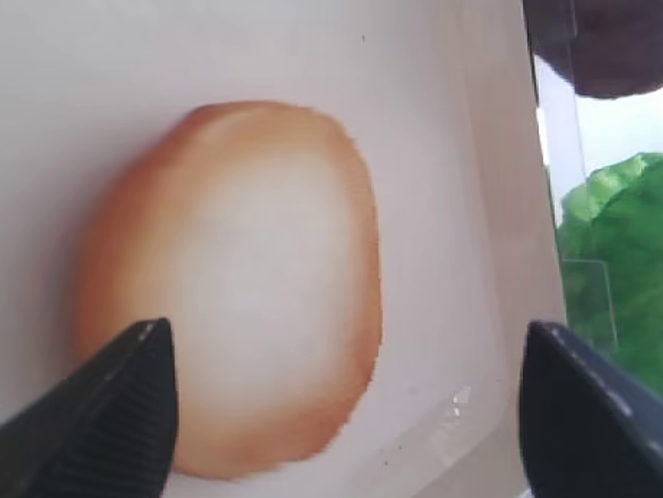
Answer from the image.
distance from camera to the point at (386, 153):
9.1 inches
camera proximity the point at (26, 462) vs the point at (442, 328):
The point at (26, 462)
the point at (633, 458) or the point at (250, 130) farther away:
The point at (250, 130)
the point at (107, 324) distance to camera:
6.2 inches
